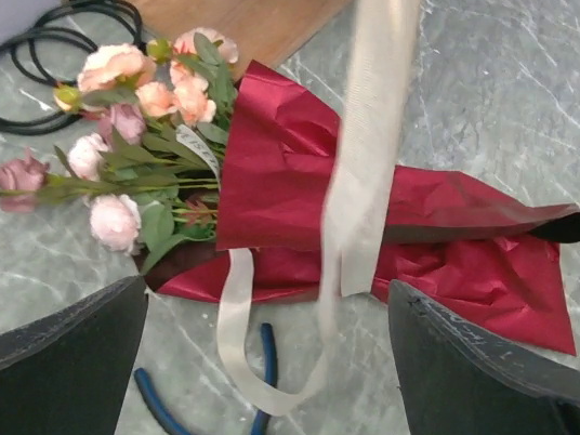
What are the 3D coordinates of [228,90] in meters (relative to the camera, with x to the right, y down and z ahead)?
(-0.062, -0.129, 0.479)

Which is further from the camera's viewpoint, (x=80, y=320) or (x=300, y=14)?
(x=300, y=14)

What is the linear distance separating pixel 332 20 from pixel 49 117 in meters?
0.367

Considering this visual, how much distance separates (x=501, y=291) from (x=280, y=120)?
26.4cm

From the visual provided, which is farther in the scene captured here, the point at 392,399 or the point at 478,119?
the point at 478,119

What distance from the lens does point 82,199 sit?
16.98 inches

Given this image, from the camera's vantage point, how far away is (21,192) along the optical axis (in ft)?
1.268

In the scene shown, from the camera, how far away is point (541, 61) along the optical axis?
610 mm

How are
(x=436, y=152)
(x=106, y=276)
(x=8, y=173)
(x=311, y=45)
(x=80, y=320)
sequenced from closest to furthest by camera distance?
(x=80, y=320) < (x=8, y=173) < (x=106, y=276) < (x=436, y=152) < (x=311, y=45)

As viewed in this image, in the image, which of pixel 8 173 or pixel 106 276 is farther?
pixel 106 276

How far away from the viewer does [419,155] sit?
52.4 cm

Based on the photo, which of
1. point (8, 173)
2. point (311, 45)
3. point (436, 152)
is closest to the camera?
point (8, 173)

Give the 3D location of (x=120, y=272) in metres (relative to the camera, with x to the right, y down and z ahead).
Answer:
(-0.160, 0.052, 0.436)

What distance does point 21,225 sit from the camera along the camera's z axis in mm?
452

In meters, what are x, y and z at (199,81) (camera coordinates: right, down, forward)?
(-0.092, -0.137, 0.477)

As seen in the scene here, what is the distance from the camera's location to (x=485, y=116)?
1.833 ft

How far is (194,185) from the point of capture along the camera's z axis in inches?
17.38

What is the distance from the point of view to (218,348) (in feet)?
1.342

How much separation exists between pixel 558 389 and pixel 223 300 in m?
0.348

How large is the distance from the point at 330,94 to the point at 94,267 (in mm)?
325

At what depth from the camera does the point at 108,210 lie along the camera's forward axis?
40.4 cm

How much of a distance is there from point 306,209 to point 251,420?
182 mm

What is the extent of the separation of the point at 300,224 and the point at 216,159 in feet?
0.408
